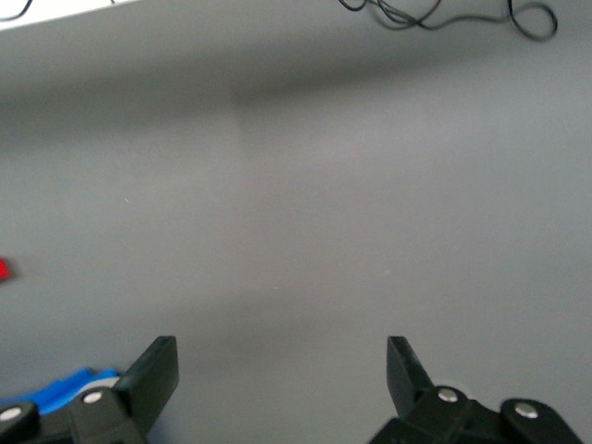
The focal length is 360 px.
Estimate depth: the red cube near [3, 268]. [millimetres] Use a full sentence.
The red cube near [3, 268] is at a depth of 617 millimetres.
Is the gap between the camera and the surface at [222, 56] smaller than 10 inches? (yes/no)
No
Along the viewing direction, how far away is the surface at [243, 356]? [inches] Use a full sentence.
Along the camera's viewing axis, the surface at [243, 356] is 24.7 inches out.
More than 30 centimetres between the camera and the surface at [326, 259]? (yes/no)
Yes
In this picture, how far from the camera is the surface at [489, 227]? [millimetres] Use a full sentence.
Measured from the camera, the surface at [489, 227] is 595 millimetres away.
